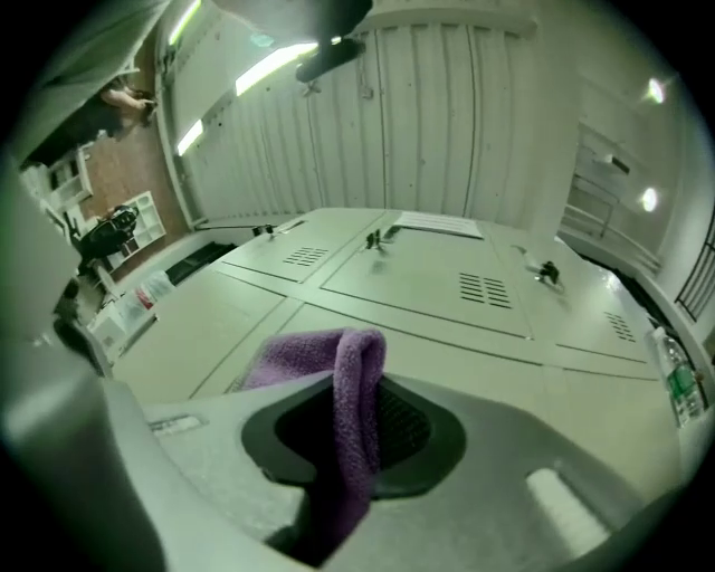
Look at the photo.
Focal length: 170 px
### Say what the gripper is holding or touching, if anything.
a purple cloth

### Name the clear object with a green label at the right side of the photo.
a plastic bottle

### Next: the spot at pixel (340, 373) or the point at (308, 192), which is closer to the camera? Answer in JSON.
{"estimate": "spot at pixel (340, 373)"}

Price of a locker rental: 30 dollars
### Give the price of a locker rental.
30 dollars

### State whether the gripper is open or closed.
closed on something

